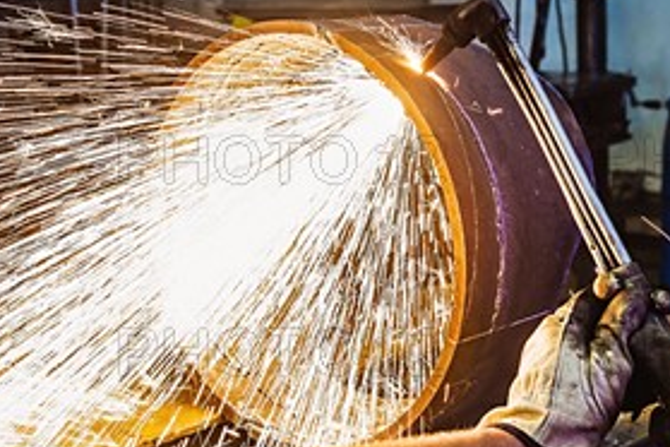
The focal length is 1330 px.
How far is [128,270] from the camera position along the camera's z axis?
2527 mm

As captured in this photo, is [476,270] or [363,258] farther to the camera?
[363,258]

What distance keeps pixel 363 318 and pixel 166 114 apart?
566mm

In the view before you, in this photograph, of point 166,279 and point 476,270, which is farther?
point 166,279

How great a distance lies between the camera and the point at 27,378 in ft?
7.92

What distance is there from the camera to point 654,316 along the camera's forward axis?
1703mm

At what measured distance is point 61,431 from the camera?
87.1 inches

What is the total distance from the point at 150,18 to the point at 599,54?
2348mm

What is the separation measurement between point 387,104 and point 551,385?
3.10 feet

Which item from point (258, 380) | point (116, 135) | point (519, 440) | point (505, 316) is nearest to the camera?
point (519, 440)

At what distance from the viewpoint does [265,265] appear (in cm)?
256

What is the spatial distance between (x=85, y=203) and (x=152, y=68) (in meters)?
0.40

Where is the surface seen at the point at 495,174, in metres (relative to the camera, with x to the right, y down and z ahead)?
(0.23, -0.07, 1.90)

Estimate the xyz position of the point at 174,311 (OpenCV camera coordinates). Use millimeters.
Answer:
(-297, 162, 2457)

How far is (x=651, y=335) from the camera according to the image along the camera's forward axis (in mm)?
1668

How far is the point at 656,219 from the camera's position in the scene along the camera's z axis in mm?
6483

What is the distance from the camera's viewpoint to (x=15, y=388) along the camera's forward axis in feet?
7.81

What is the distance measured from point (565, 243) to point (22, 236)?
1.42 m

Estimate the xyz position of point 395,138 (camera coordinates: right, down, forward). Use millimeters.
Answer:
(114, -162, 2522)

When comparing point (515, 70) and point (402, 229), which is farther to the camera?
point (402, 229)

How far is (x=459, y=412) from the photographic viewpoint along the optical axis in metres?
1.97

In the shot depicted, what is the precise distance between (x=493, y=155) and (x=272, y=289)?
782 mm

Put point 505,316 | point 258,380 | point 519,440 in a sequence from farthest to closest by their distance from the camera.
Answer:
point 258,380 > point 505,316 > point 519,440
